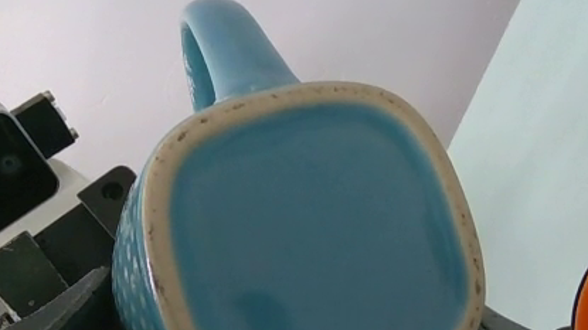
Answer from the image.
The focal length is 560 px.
Question: distance left right from fingers to the light blue cup?
Answer: 0.4 centimetres right

